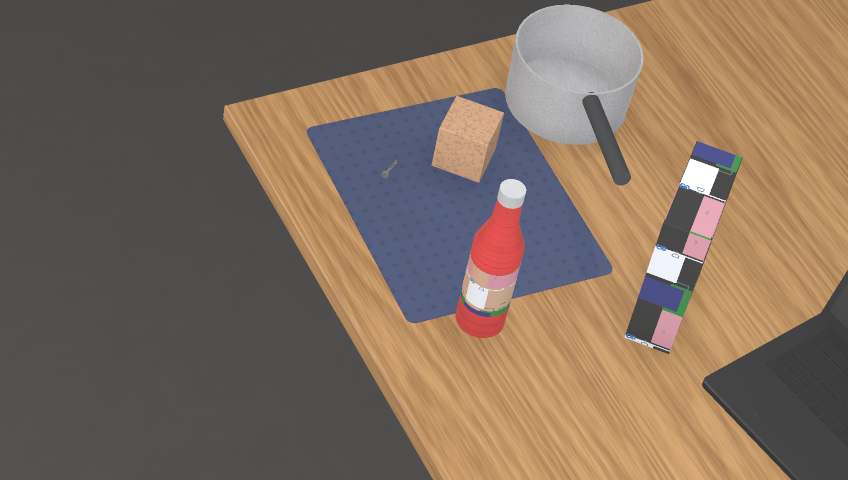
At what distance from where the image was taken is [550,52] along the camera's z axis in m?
2.815

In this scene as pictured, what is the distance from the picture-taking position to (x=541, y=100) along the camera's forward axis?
2679mm

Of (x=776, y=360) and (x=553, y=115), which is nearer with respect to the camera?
(x=776, y=360)

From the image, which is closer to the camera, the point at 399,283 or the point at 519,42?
the point at 399,283

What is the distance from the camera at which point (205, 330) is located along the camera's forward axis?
3562 millimetres

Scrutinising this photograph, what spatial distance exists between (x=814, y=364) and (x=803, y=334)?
4.7cm

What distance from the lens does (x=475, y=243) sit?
2389mm

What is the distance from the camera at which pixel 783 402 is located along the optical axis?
246.6 centimetres

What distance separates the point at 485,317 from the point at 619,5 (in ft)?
6.393

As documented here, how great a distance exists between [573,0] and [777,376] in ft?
6.243

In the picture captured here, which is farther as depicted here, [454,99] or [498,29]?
[498,29]

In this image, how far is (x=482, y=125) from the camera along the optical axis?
8.599ft

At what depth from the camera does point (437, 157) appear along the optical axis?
264.4 centimetres

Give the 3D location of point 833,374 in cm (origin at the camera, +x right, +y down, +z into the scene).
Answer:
(49.5, 16.3, 250.6)

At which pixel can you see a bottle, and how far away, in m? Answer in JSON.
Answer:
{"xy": [493, 266], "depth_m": 2.384}

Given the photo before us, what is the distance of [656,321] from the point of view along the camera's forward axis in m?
2.474

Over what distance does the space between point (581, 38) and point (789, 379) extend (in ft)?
1.912

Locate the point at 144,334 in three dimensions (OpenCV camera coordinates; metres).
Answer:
(-0.477, 0.161, 3.537)
